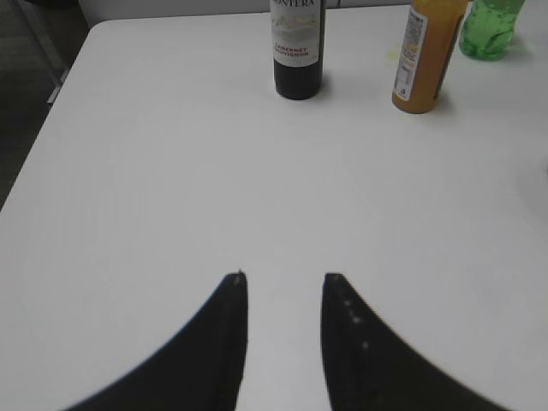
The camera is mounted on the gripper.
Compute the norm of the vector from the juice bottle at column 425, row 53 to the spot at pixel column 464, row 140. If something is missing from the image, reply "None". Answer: 104mm
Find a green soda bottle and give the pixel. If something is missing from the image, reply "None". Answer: column 490, row 30
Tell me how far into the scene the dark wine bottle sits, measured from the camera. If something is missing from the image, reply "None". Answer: 461mm
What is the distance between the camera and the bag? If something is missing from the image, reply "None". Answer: None
